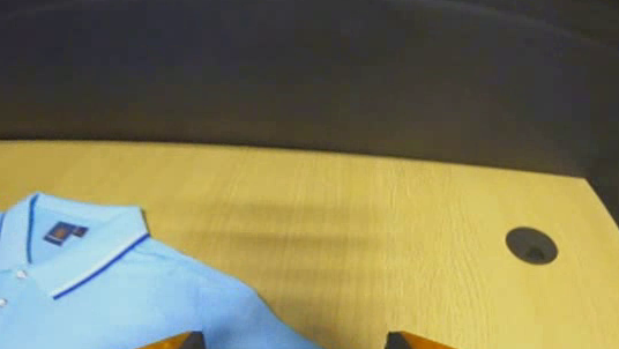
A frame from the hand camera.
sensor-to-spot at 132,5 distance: 267 mm
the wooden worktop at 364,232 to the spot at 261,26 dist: 229 mm
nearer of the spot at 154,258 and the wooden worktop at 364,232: the spot at 154,258
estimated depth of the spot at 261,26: 291 mm
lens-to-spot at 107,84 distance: 351 mm
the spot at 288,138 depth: 415 mm
